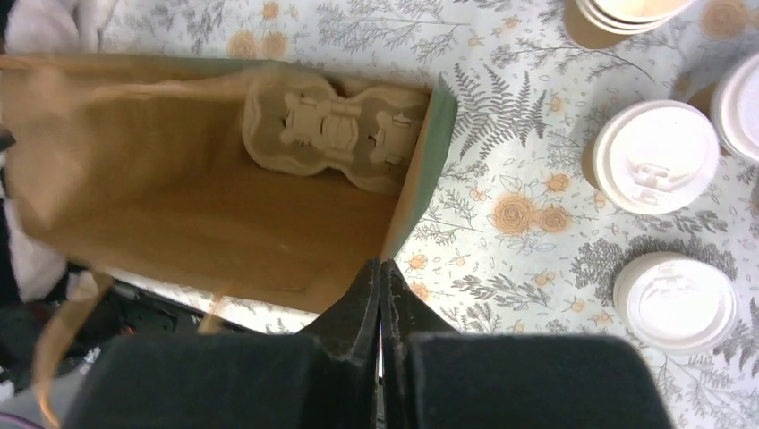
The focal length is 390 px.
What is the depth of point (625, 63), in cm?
38.1
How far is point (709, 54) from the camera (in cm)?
36.6
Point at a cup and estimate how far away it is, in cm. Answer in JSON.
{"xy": [652, 155], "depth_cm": 29.5}
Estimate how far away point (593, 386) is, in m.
0.031
